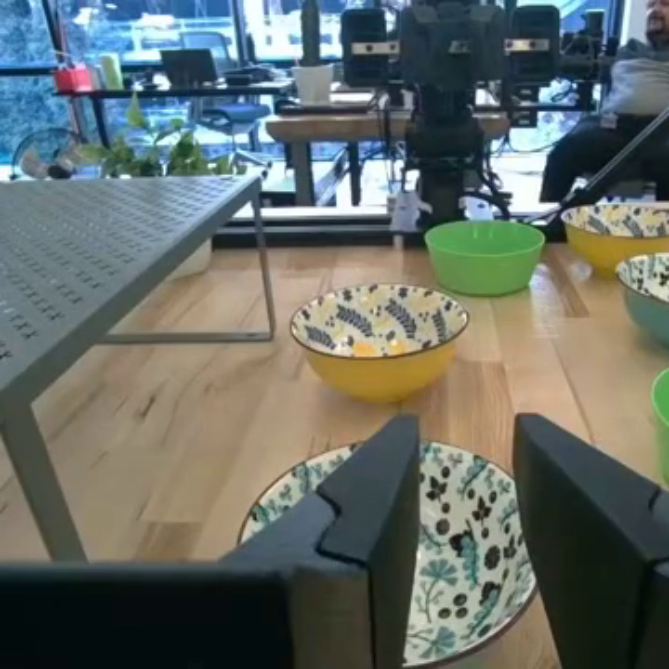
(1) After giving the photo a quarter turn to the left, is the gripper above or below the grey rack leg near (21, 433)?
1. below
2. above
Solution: 2
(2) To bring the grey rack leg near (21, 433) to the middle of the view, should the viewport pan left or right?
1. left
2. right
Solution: 1
